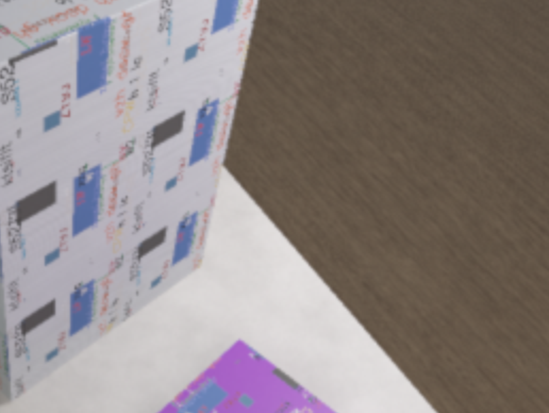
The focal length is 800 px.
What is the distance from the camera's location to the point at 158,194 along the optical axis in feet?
1.74

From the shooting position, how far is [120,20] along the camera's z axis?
1.308 ft

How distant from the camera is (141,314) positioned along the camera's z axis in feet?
1.99

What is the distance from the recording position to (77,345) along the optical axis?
1.836ft

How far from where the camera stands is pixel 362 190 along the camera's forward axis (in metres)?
2.06

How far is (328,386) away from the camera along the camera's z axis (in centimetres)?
59.6

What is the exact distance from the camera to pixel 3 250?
42.5 cm

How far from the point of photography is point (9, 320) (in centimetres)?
46.9
